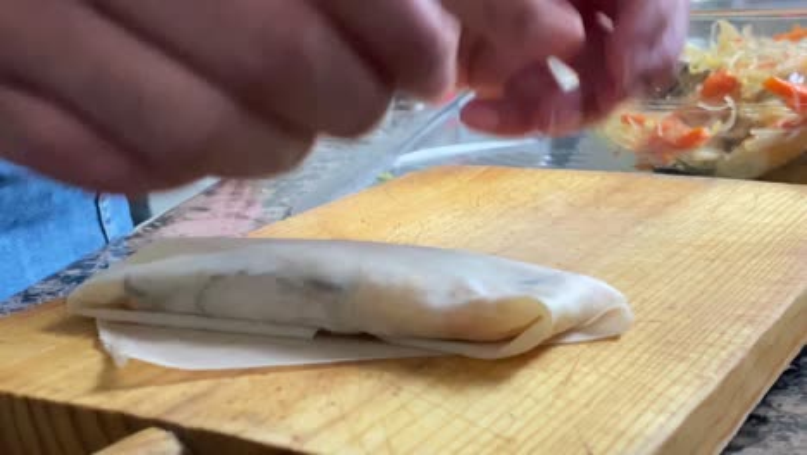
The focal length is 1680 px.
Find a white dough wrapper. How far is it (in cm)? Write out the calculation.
Pixel: (342, 300)
Endpoints: (73, 295), (626, 305)
Size in pixels = √((626 − 73)² + (305 − 295)²) = 553 px
True size ≈ 13.5 cm
Distance from the camera = focal length × true size / size in pixels = 1680 × 13.5 / 553 = 41.0 cm
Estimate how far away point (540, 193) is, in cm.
53.6
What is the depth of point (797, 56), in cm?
57.6
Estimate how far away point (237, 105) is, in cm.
25.1
